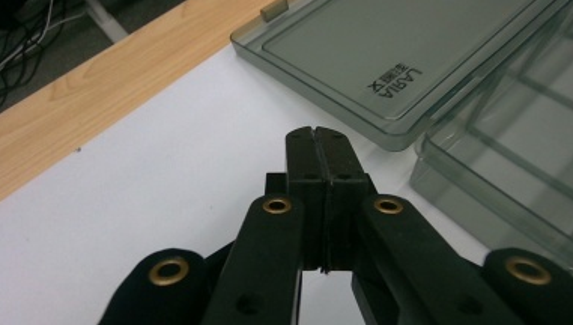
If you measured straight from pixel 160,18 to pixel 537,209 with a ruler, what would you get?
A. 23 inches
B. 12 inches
B
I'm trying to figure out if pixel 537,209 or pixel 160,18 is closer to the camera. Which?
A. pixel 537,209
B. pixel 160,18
A
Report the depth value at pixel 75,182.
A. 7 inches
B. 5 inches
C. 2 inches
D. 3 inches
A
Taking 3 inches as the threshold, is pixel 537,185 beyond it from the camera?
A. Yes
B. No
A
